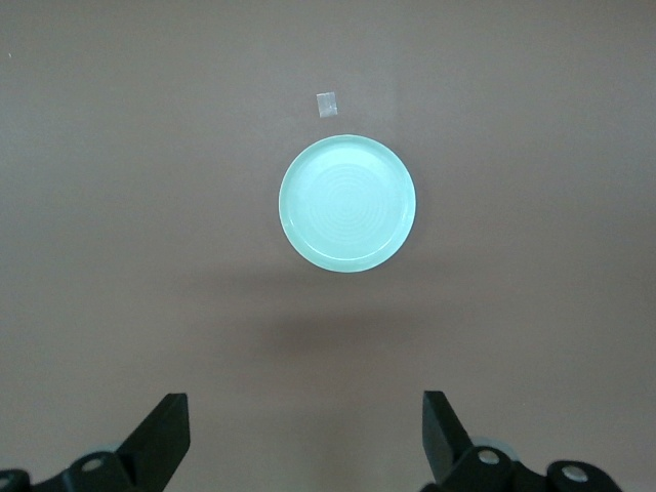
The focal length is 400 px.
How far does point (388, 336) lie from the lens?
1.905ft

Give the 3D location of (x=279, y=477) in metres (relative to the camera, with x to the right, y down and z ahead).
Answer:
(-0.082, 0.359, 0.625)

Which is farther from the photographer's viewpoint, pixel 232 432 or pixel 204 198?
pixel 232 432

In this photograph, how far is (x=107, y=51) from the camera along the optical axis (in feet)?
1.704

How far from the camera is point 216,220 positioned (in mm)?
556

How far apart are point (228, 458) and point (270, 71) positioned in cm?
57.9

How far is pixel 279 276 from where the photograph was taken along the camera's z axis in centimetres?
56.8

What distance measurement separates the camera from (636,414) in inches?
23.35

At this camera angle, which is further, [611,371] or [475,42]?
[611,371]

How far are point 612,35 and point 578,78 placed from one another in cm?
6.3

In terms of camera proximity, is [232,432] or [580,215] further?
[232,432]

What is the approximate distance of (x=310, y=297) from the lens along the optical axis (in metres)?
0.573

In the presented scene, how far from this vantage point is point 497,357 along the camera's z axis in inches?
22.93

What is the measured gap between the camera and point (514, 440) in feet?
1.984

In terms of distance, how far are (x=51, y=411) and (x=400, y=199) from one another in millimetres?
624

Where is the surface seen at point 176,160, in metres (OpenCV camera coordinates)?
(-0.212, -0.123, 0.543)

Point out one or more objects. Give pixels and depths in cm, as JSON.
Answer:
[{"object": "pale green plate", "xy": [349, 203], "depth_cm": 54.6}]

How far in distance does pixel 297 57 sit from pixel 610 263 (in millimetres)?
515
